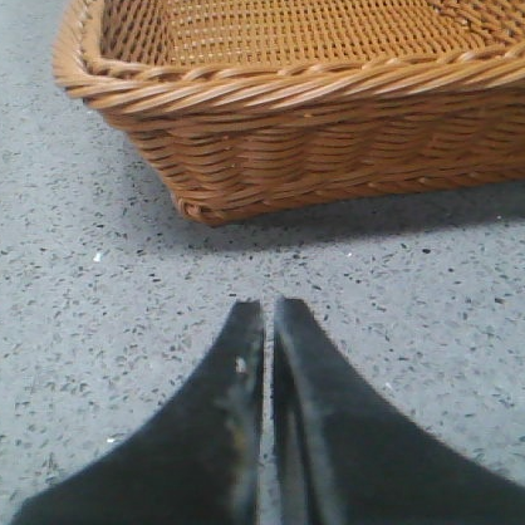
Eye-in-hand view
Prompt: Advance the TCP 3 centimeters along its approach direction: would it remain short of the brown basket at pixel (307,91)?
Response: yep

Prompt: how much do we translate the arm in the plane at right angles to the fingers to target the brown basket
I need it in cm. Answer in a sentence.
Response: To aim the arm at the brown basket, jog it 1.3 centimeters to the right and 4.0 centimeters up.

